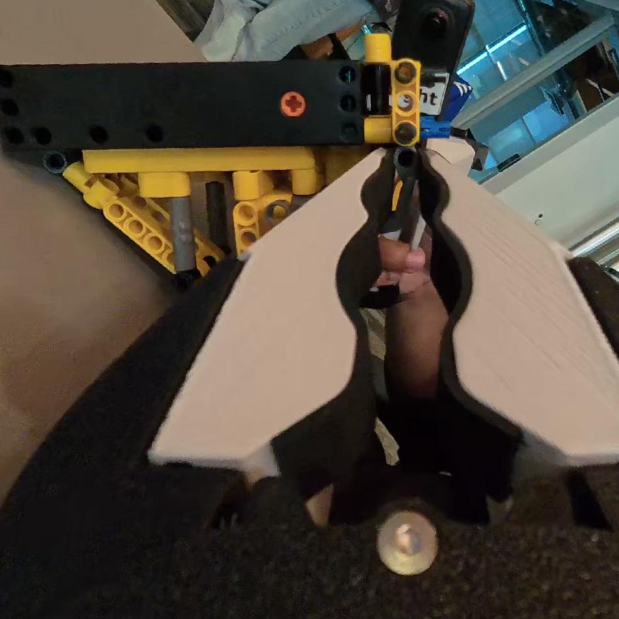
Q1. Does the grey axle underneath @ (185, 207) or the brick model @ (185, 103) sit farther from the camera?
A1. grey axle underneath

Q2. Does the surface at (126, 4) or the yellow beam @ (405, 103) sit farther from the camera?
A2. surface at (126, 4)

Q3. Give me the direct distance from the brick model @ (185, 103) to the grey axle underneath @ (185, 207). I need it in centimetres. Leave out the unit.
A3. 3.6

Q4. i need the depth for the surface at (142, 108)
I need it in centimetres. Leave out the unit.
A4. 15.4

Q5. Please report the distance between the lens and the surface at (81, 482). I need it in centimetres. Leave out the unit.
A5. 7.2

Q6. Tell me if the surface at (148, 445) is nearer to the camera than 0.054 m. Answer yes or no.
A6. no

